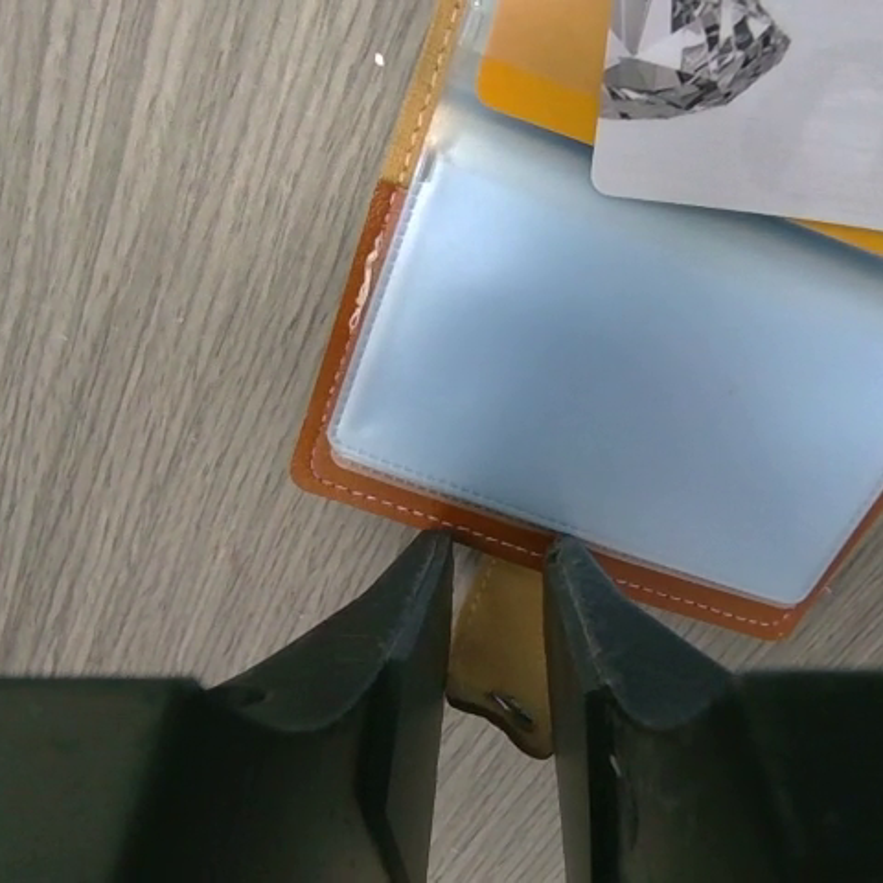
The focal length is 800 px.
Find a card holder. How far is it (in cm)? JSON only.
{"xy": [646, 378], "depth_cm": 12.9}
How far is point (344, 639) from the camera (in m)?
0.091
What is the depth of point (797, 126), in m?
0.104
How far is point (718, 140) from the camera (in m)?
0.106
